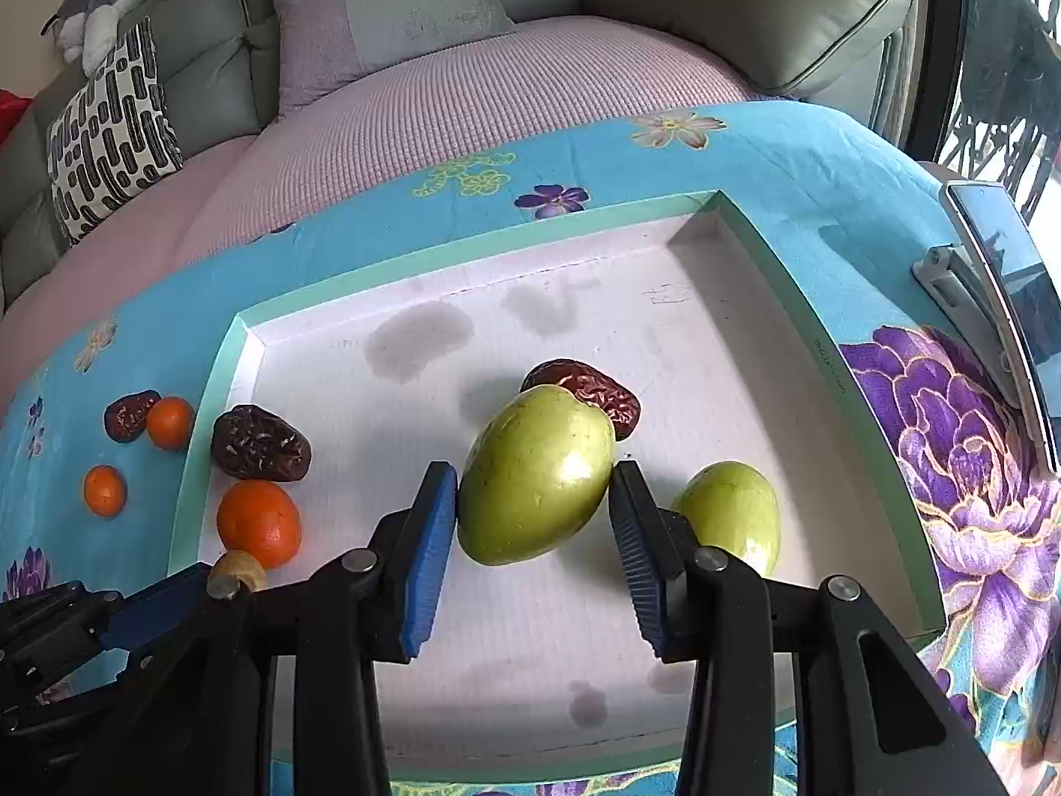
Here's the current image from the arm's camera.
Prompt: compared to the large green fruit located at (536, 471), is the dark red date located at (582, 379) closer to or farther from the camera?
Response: farther

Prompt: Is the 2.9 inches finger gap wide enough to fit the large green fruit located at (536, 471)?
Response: yes

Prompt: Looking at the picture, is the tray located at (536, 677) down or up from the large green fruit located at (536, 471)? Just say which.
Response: down

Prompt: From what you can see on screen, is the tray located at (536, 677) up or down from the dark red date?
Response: down

